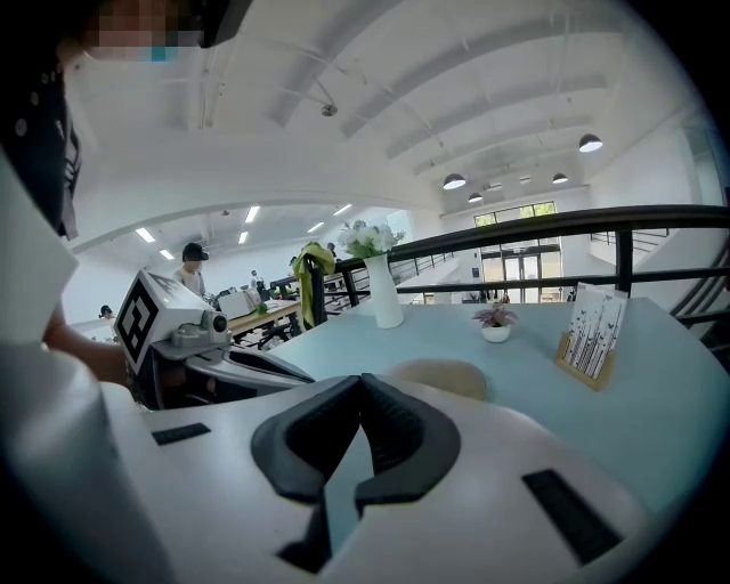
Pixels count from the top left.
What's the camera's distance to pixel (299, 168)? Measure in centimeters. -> Somewhere near 270.3 centimeters.
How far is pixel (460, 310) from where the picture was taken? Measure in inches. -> Depth: 21.1 inches.
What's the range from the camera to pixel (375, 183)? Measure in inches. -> 148.0 inches or so.
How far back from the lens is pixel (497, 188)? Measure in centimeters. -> Looks like 419.9 centimeters.
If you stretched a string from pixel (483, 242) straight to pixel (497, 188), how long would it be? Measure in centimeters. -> They're about 609.3 centimeters apart.
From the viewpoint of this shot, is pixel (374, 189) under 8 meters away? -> yes
